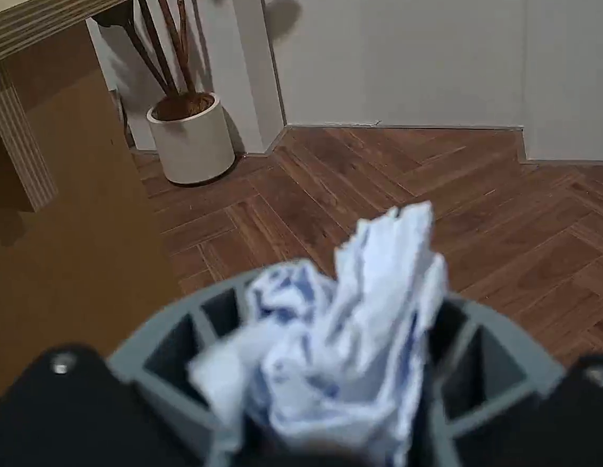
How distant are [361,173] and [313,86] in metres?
0.402

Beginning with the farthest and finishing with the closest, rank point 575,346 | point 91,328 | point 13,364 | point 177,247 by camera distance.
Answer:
point 177,247 → point 575,346 → point 91,328 → point 13,364

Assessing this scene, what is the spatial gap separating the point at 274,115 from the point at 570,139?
92.1 centimetres

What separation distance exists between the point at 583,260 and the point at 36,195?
1.062 meters

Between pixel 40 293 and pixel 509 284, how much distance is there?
0.907 meters

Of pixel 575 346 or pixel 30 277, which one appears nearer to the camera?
pixel 30 277

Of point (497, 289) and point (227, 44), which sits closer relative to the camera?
point (497, 289)

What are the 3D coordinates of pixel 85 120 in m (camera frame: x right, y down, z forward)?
(-0.149, -0.073, 0.345)

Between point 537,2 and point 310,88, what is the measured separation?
30.97 inches

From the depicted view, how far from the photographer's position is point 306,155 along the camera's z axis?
158.3 cm

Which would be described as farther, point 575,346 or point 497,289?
point 497,289

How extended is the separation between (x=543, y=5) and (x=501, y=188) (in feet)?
1.544

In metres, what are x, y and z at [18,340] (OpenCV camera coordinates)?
(-0.172, 0.069, 0.319)

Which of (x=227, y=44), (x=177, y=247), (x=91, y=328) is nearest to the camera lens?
(x=91, y=328)

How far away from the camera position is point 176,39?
136.8 cm

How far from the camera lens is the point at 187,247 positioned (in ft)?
4.316

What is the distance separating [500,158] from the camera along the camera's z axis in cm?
139.2

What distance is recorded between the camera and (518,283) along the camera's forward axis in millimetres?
1023

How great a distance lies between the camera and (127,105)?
1.750 m

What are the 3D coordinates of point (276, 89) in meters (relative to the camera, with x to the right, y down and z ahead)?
(-0.091, -0.466, 1.675)

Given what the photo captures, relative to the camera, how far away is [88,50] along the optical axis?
337 millimetres

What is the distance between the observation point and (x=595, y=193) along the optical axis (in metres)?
1.194

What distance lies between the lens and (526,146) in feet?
4.485
